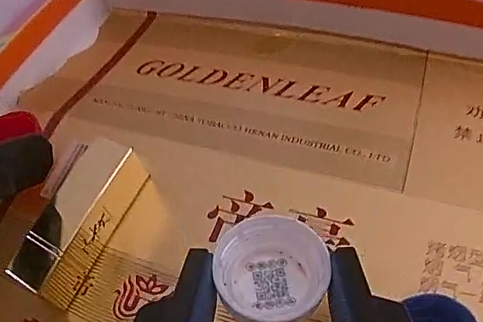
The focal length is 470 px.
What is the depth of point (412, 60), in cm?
20.7
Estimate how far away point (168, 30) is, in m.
0.24
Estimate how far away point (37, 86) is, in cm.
21.8
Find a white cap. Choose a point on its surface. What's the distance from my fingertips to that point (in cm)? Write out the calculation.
Where the fingertips would meet: at (278, 270), depth ≈ 12.9 cm
White cap: at (272, 263), depth ≈ 11.7 cm
Ahead = object depth - fingertip depth = 11.7 - 12.9 = -1.2 cm
Right of the fingertips ≈ -0.2 cm
Down from the fingertips ≈ -0.5 cm
Distance = √(ahead² + right² + down²) = √((-1.2)² + (-0.2)² + (-0.5)²) = 1.3 cm
